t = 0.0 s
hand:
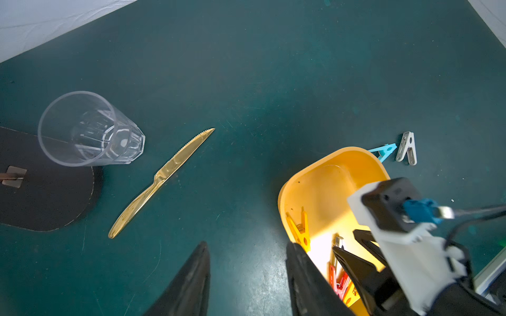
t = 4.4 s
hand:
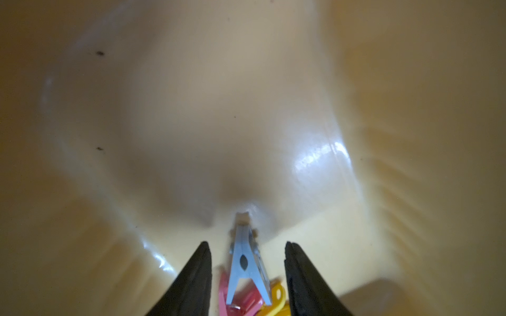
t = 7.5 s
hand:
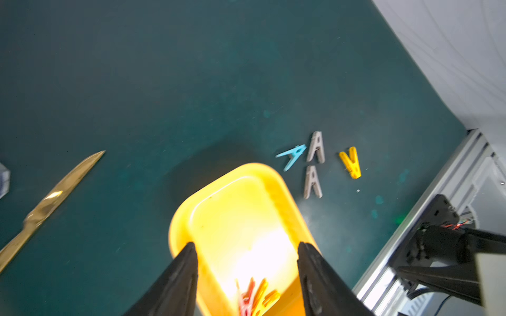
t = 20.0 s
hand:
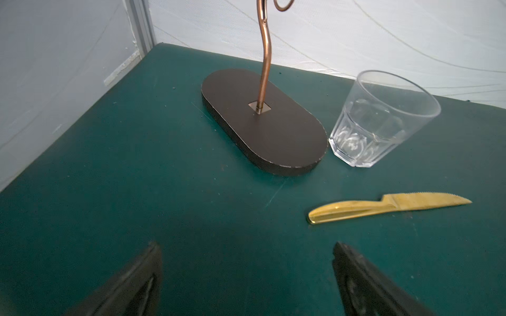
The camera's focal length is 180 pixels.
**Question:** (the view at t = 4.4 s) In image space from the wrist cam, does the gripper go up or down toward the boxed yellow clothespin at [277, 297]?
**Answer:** down

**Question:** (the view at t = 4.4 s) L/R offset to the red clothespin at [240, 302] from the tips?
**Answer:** left: 0.7 cm

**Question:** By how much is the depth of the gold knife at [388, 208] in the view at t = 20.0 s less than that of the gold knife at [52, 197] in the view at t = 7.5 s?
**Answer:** 4.4 cm

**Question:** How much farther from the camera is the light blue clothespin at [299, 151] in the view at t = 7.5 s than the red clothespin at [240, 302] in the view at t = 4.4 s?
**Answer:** 20.3 cm

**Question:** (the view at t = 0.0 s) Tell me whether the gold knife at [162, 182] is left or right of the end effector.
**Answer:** left

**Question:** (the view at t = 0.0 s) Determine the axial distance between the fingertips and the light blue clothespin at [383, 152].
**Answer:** about 22.2 cm

